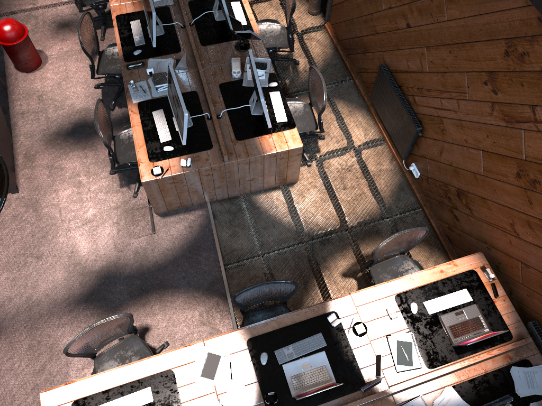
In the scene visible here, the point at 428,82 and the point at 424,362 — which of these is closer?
the point at 424,362

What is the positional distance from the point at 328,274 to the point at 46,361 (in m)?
3.00

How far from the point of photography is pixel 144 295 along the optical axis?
4973 mm

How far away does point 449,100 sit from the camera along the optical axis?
14.9 ft

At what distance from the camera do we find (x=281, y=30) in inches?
247

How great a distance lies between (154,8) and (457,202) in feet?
12.8

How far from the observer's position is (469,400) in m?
3.85

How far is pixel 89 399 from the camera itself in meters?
3.80

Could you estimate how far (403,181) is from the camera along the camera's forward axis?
5729mm

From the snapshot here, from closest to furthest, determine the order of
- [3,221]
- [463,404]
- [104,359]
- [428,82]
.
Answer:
[463,404] < [104,359] < [428,82] < [3,221]

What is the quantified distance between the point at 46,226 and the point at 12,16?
3667 mm

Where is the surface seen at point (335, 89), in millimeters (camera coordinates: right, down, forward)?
(879, -1560, 6419)

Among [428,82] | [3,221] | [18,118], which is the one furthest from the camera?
[18,118]

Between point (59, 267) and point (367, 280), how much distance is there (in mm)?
3358

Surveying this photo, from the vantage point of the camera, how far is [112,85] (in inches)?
247

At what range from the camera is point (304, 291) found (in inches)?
199

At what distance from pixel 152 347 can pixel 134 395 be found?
3.03ft

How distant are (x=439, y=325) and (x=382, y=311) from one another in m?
0.50

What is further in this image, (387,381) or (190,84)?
(190,84)

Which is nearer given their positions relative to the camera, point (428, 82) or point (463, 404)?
point (463, 404)

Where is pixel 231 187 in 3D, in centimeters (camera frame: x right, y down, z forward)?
(-46, -17, 538)

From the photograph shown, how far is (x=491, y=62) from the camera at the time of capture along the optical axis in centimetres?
384

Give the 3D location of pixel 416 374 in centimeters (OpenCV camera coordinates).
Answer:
(122, 144, 395)
